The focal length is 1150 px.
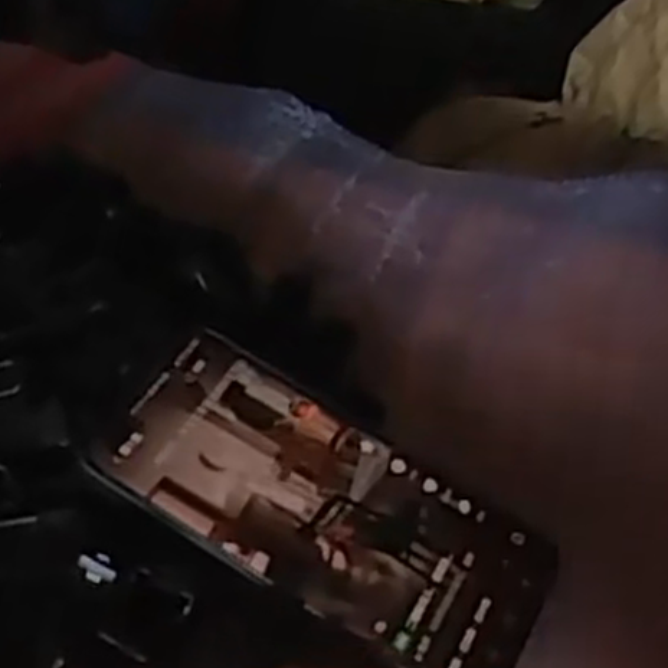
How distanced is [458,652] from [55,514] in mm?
143

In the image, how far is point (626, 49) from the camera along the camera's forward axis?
0.940 m

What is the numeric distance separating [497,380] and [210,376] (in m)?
0.143

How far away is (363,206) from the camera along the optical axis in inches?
23.62

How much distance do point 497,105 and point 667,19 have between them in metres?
0.224

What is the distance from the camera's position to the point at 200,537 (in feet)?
1.276

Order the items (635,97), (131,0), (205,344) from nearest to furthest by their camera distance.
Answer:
(205,344) → (635,97) → (131,0)

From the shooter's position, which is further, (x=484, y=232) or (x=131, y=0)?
(x=131, y=0)

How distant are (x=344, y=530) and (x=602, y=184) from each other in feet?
0.967

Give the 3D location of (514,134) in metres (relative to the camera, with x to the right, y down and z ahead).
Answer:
(0.168, -0.185, 1.059)

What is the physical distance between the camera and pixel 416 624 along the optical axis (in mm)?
389

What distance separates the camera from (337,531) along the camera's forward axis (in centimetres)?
40.2

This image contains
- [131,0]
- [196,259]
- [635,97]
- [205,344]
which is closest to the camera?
[205,344]

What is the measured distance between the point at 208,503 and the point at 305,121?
317 millimetres

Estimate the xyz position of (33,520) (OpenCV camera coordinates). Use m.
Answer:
(-0.102, 0.063, 0.395)

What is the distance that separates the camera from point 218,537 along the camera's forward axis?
0.390m

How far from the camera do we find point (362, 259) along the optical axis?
562mm

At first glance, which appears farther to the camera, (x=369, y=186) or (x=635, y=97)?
(x=635, y=97)

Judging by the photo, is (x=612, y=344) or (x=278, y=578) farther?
(x=612, y=344)

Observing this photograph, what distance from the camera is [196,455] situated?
1.336 feet

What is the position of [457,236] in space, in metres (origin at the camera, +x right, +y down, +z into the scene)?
(0.063, -0.050, 0.590)

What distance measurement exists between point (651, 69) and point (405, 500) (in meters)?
0.566

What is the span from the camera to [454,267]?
57.3 centimetres
